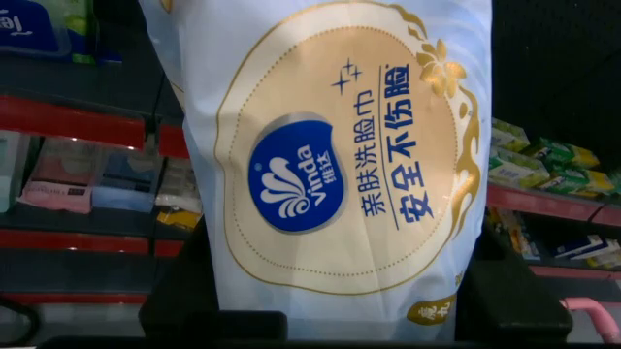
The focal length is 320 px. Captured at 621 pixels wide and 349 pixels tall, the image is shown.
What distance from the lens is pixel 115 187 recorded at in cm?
67.4

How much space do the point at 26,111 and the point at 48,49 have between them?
6.8 cm

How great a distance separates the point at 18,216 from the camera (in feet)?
2.031

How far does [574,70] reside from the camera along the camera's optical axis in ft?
2.404

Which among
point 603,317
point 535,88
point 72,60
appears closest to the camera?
point 72,60

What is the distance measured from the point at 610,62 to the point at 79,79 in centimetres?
103.3

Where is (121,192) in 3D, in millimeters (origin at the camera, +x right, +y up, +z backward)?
(-396, -35, -676)

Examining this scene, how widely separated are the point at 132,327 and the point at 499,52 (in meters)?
1.245

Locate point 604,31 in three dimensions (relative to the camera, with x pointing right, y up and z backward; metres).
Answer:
(0.622, 0.304, -0.657)

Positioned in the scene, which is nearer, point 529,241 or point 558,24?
point 558,24

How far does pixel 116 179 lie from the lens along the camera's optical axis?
68.2cm

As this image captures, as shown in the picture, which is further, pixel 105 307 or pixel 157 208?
pixel 105 307

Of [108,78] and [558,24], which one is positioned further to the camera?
[558,24]

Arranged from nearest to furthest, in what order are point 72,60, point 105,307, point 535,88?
point 72,60
point 535,88
point 105,307

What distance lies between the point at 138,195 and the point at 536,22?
0.902m

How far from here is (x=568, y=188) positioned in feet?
2.024

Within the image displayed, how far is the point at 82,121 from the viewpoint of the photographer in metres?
0.340

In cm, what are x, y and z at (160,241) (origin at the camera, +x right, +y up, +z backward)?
(-32.5, -14.6, -70.3)

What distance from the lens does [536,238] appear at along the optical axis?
1.157 metres

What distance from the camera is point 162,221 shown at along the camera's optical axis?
28.19 inches

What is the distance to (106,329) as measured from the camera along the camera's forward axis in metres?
0.953

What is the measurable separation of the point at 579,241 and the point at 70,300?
64.66 inches

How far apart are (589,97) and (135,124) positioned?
0.978m
